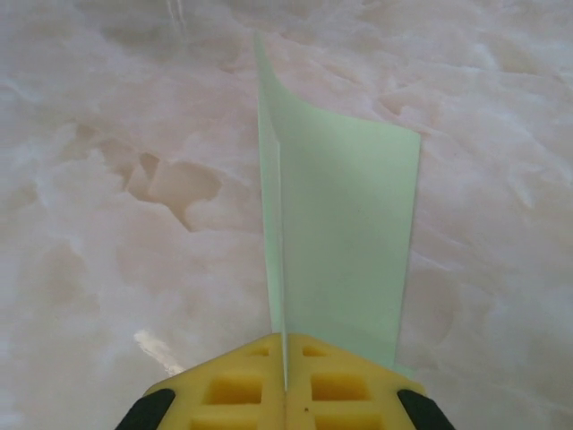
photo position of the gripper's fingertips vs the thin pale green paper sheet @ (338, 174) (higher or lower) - lower
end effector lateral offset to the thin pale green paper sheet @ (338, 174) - right 2 centimetres
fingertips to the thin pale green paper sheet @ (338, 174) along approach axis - 7 centimetres
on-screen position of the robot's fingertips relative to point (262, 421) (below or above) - above
